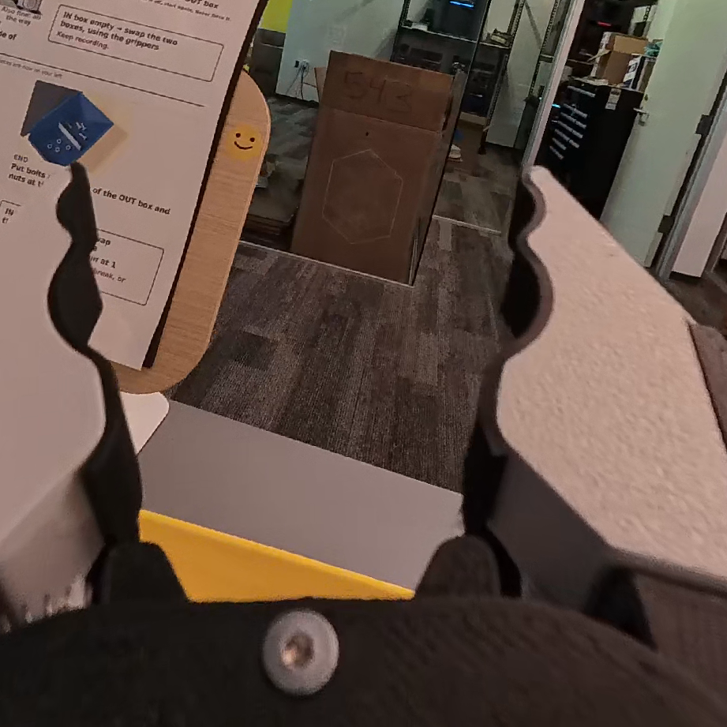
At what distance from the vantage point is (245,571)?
38.7cm

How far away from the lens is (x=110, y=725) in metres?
0.053

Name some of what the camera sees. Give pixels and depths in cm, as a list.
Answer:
- yellow bin [256,552]: 38.2 cm
- wooden stand [224,211]: 41.2 cm

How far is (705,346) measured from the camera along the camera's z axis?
8.9 centimetres

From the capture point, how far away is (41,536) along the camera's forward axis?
0.068m

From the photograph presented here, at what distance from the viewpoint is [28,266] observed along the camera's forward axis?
9.3 centimetres

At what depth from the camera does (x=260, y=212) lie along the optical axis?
2.969 m

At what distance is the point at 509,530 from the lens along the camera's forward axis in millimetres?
80
